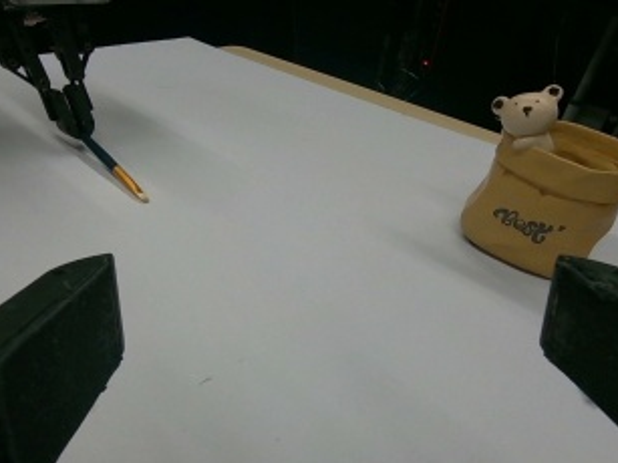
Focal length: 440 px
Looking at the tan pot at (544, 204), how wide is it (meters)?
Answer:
0.074 m
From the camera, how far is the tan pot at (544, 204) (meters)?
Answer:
0.247 m
